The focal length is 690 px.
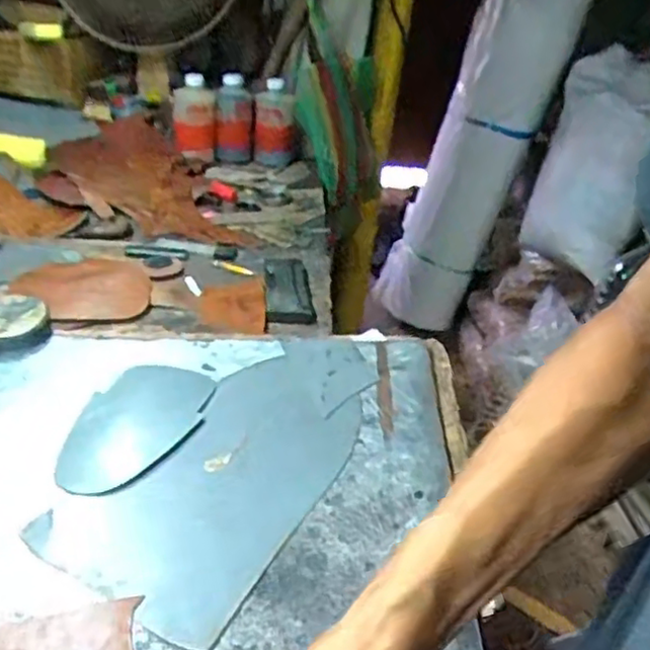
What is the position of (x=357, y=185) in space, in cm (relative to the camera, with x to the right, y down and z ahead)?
(6.8, -28.9, 143.7)

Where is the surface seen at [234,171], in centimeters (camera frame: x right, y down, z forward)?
(-16.3, -27.7, 125.0)

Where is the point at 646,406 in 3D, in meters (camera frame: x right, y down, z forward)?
(0.170, 0.043, 0.366)

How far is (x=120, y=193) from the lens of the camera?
3.420 feet

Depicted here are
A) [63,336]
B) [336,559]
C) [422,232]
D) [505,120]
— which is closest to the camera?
[336,559]

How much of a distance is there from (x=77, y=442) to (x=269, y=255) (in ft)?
1.52

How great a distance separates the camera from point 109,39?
1348 mm

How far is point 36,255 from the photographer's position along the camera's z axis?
2.927 ft

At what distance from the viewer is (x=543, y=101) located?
2.20 m

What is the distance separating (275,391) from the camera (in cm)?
63.3

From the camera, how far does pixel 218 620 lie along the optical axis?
0.44 m

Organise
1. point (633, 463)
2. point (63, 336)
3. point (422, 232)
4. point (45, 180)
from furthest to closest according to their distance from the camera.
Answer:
point (422, 232)
point (45, 180)
point (63, 336)
point (633, 463)

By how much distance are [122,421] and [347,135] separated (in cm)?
88.6

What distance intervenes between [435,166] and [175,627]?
213.6cm

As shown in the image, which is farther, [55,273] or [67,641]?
[55,273]

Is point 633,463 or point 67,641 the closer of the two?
point 633,463

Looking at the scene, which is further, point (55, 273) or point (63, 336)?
point (55, 273)

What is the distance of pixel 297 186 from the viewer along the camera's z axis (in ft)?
4.08

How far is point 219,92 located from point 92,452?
2.859 feet

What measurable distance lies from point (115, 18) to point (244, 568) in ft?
3.73

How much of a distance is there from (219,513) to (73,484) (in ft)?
0.38

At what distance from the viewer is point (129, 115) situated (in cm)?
127.2

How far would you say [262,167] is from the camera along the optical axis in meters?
1.29
